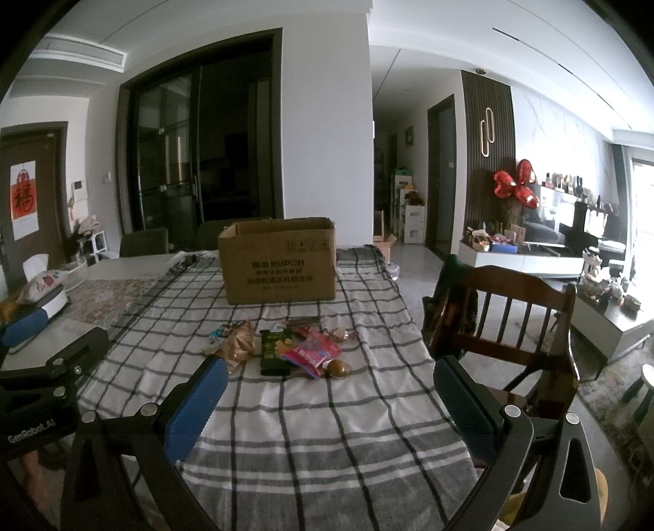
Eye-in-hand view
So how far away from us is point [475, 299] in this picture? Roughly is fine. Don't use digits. fifty-five centimetres
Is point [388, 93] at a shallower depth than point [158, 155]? no
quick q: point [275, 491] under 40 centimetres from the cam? yes
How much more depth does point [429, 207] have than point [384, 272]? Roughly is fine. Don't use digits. two hundred sixty-eight centimetres
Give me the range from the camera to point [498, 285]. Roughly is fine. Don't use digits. forty-nine centimetres
